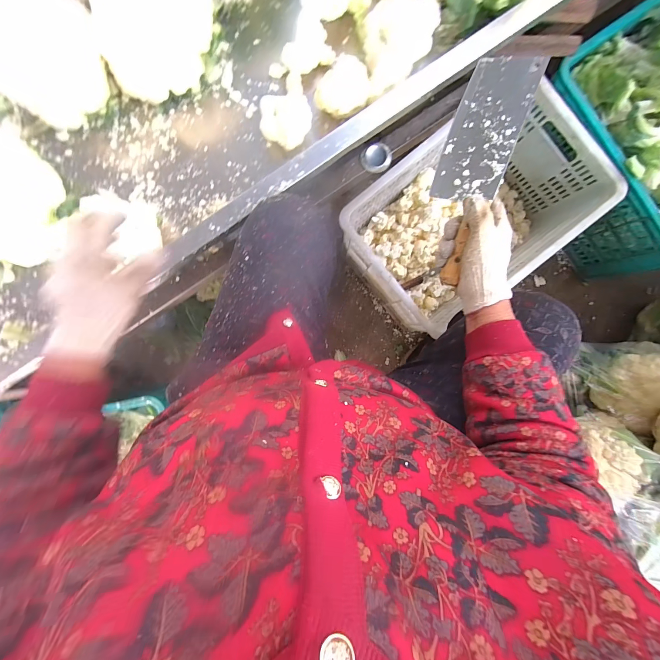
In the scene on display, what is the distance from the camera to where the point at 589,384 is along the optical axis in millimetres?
691

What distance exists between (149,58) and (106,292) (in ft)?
1.41

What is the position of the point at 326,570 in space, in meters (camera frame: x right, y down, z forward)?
(-0.002, 0.119, 0.150)

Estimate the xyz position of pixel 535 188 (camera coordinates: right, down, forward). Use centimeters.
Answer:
(54.9, -37.7, 80.9)

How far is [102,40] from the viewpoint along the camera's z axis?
1.507 feet

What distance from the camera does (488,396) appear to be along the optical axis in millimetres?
372

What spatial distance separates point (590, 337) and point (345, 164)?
892 millimetres

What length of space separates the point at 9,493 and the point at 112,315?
0.18 metres

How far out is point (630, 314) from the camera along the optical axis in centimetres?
89.8

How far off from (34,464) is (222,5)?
73.6 cm

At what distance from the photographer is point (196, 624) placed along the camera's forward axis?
13.8cm

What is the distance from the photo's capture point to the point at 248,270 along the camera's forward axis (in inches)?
16.64

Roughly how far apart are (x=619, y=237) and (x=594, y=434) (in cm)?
54.2

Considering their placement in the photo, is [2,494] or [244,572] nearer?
[244,572]

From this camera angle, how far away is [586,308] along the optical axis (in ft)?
2.98

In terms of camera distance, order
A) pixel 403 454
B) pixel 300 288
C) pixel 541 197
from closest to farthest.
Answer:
1. pixel 403 454
2. pixel 300 288
3. pixel 541 197

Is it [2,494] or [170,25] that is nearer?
[2,494]

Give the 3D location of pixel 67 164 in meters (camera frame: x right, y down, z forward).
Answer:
(-0.465, -0.293, 0.537)

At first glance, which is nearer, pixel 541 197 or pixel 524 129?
pixel 524 129

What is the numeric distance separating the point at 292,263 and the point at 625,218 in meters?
0.81

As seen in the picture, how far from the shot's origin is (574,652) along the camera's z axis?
0.457ft

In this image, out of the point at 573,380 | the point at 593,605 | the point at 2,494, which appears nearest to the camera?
the point at 593,605

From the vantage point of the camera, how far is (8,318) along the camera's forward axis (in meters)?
0.53
